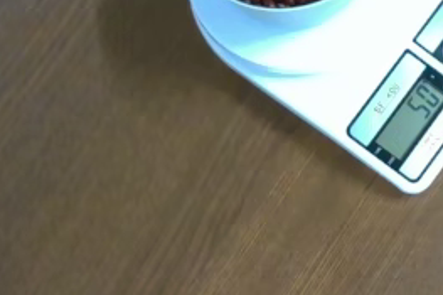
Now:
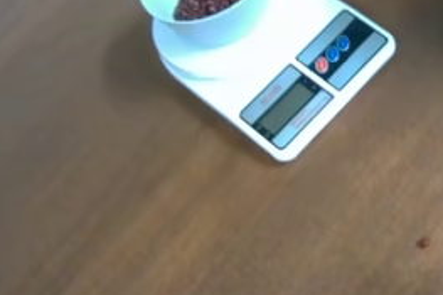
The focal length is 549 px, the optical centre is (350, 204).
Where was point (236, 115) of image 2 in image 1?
[341, 130]
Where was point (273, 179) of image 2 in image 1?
[399, 216]
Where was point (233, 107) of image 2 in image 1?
[335, 119]
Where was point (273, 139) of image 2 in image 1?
[401, 166]
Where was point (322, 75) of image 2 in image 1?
out of view
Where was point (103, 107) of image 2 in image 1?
[119, 105]
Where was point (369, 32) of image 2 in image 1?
out of view
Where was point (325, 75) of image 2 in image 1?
out of view
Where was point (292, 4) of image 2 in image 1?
out of view
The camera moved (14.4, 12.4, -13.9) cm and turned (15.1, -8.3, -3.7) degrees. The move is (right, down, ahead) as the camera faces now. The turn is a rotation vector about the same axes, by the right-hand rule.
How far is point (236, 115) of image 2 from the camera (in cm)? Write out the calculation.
In image 1: (341, 130)
Lens distortion: small
Without the rotation = (341, 130) rotated by (-15.1, 8.3, 3.7) degrees = (421, 278)
Parallax in x = 421 - 236 = 185 px
Pixels from centre = 421 - 350 = 71 px
Depth = (focal length × move right - pixels from centre × move ahead) / parallax = (549 × 14.4 - 71 × (-13.9)) / 185 = (7905.6 - (-986.9)) / 185 = 8892.5 / 185 = 48.1 cm
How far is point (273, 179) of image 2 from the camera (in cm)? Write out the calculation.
In image 1: (399, 216)
Lens distortion: small
Without the rotation = (399, 216) rotated by (-15.1, 8.3, 3.7) degrees = (479, 374)
Parallax in x = 479 - 273 = 206 px
Pixels from centre = 479 - 350 = 129 px
Depth = (focal length × move right - pixels from centre × move ahead) / parallax = (549 × 14.4 - 129 × (-13.9)) / 206 = (7905.6 - (-1793.1)) / 206 = 9698.7 / 206 = 47.1 cm
